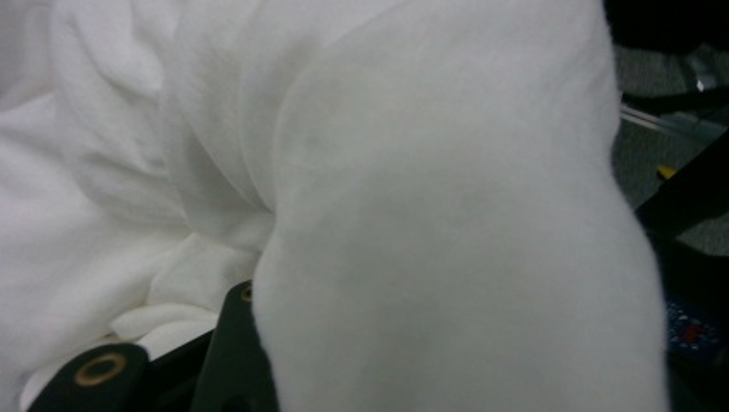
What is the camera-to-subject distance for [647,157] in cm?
114.1

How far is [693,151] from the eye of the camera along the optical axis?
1.178 m

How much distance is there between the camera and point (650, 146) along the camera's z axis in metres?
1.156

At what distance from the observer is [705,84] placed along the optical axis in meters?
1.209

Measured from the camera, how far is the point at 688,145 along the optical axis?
1.183 metres

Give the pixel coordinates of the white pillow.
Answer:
[446,224]
